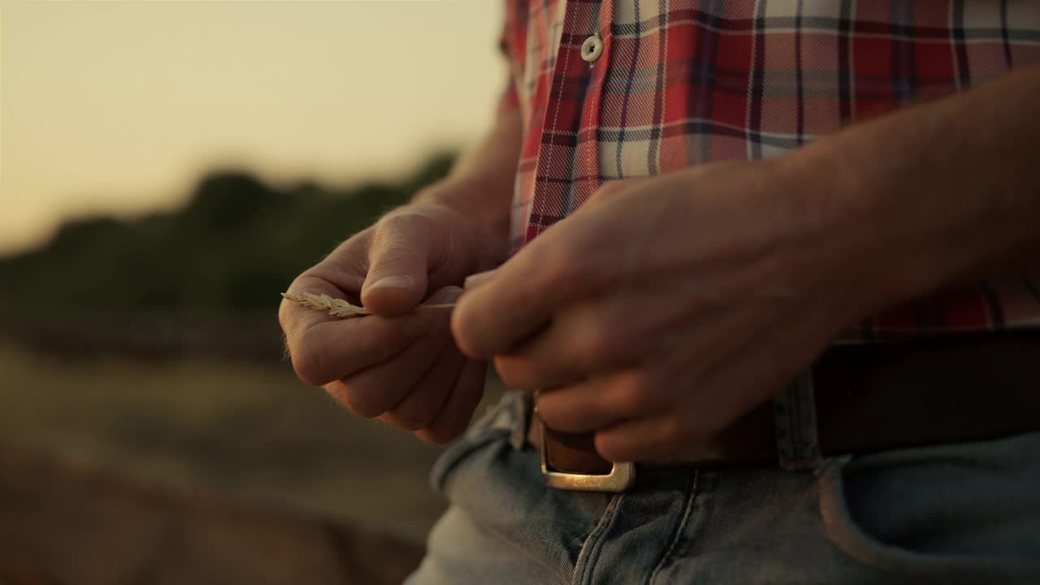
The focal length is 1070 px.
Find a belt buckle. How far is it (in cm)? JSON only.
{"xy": [586, 480], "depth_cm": 49.7}
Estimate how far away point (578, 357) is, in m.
0.386
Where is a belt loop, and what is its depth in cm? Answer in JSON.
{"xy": [797, 425], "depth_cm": 44.7}
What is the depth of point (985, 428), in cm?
43.4
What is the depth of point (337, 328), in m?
0.503
